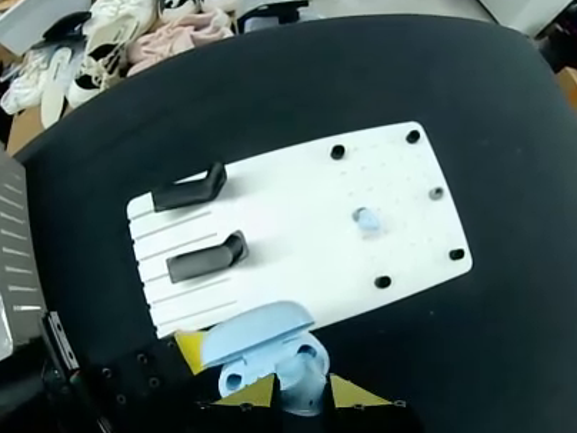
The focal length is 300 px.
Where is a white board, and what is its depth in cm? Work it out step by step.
Position in the image: (312, 210)
Opposite edges: (271, 151), (323, 326)
Size in the image = √((323 - 271)² + (326 - 151)²) = 183 px
Physical size ≈ 16.1 cm
Distance from the camera = focal length · physical size / size in the image = 300 · 16.1 / 183 = 26.4 cm
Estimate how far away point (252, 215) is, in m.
0.25
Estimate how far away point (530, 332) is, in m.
0.27
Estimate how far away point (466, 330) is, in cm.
26.7
